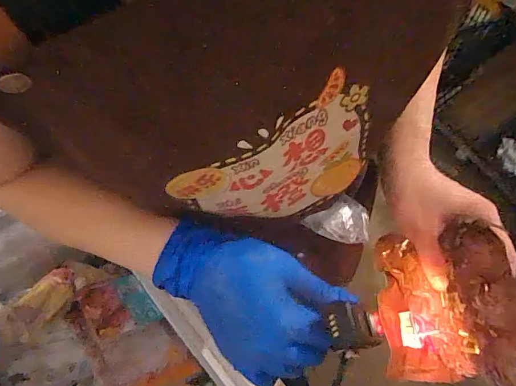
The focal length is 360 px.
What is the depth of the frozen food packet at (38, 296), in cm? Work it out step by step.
Endpoints: (10, 317), (71, 271)
Physical size ≈ 14.9 cm
Apparent size = sqrt((71 - 10)^2 + (317 - 271)^2) = 76 px
Depth = focal length * physical size / apparent size = 360 * 14.9 / 76 = 70.6 cm
